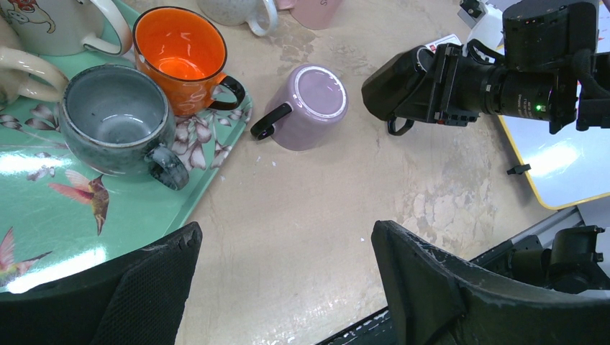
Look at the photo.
If arms enter from the left and right edges of the photo and the nearer arm always does the grasp, should the right arm take the grey-blue mug near (117, 121)?
no
To increase the gap between the white mug near (57, 25) and the black handle near (229, 83) by moving only the white mug near (57, 25), do I sweep it right or left in the image?
left
Which direction, right or left, would you tug the white mug near (57, 25) to get it nearer the middle of the image?
right
Which of the grey-blue mug near (117, 121) or the white mug near (57, 25) leaves more empty space between itself and the top of the image?
the grey-blue mug
Tap the black handle near (229, 83) on its side nearest the grey-blue mug near (117, 121). Does it scoot left or right as the camera sees it?
right
